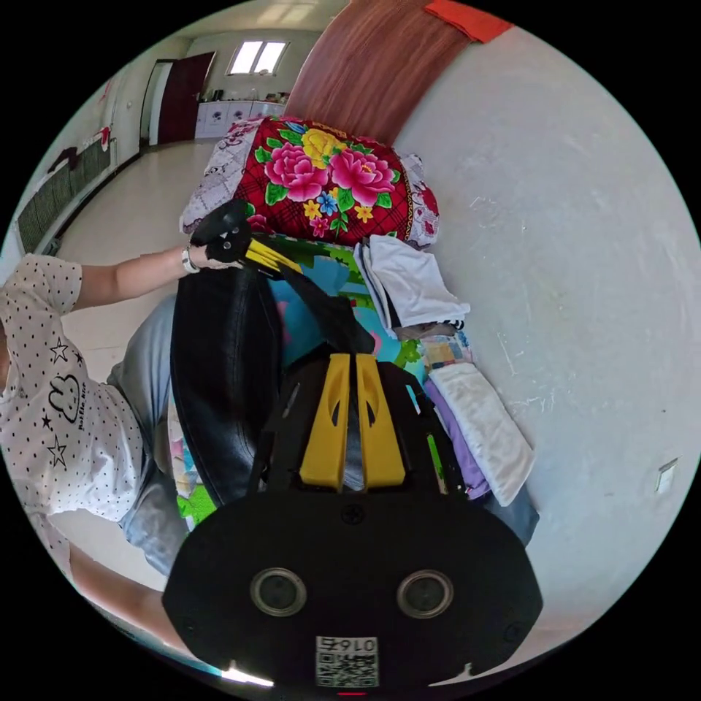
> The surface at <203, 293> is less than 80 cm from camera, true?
yes
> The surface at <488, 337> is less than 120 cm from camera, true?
yes
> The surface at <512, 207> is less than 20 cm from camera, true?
no
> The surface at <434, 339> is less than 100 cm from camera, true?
yes
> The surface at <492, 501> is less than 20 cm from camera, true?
no
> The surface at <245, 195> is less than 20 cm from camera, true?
no
